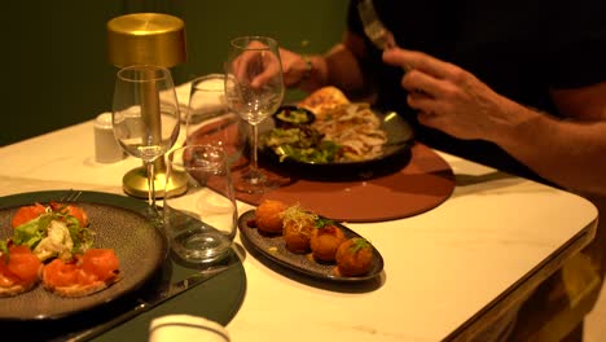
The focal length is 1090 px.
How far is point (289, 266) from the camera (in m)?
1.412
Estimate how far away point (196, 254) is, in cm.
143.8
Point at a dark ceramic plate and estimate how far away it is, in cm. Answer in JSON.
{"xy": [358, 167], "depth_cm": 169.1}
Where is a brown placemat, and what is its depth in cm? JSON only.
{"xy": [372, 192], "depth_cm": 164.5}
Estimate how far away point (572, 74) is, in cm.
179.4
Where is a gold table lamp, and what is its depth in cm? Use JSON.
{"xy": [148, 51], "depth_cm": 154.6}
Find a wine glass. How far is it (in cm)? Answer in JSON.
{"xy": [254, 97], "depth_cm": 166.3}
